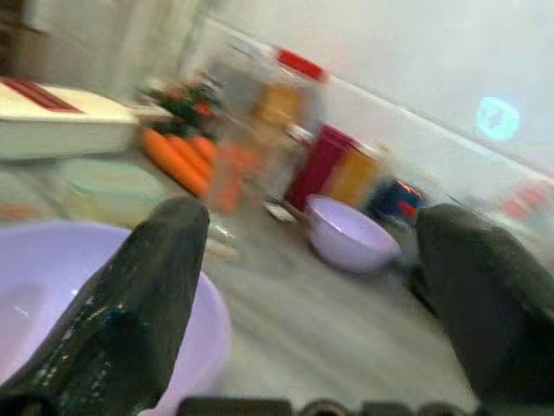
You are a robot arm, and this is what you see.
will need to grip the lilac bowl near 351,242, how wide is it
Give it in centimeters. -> 12.0 centimetres
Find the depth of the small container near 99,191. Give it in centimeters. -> 30.4 centimetres
